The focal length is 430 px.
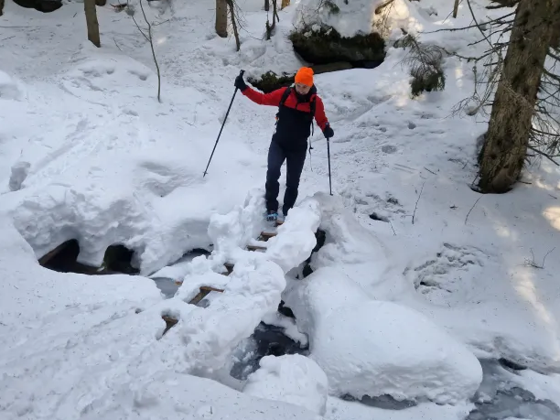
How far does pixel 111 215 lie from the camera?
596 centimetres

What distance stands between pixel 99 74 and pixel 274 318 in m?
7.56

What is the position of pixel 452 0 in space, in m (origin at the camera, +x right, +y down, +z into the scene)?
(7.61, -9.25, 18.87)

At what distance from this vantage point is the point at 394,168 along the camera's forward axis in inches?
327

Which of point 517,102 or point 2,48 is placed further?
point 2,48

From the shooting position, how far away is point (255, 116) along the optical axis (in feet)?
33.8

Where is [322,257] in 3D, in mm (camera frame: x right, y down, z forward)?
(581, 649, 5923)

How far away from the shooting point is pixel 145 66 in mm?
10886

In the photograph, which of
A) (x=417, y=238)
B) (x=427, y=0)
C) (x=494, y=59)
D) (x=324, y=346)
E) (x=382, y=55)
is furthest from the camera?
(x=427, y=0)

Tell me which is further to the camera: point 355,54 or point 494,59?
point 355,54

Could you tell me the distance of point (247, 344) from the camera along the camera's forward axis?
16.0 ft

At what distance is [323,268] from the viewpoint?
5.60m

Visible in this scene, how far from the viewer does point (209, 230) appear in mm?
5738

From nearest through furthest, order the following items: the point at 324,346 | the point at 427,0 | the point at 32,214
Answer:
1. the point at 324,346
2. the point at 32,214
3. the point at 427,0

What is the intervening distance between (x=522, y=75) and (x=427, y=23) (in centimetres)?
644

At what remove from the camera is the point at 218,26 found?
12565mm

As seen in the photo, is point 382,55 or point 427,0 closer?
point 382,55

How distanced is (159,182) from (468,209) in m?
5.04

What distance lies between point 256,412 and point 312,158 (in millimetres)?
6660

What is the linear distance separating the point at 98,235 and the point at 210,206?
1678 mm

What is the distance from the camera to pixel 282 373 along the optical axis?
359 cm

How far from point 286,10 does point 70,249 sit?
37.2 ft

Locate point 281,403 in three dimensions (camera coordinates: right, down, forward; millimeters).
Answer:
(9, 1300, 2943)
